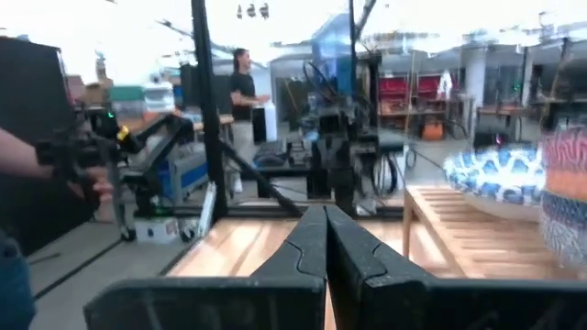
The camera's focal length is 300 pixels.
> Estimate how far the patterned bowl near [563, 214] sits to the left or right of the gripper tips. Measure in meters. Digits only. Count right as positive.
0.216
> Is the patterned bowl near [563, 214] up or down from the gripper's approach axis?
down
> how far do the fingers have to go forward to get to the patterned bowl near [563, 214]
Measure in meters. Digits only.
0.125
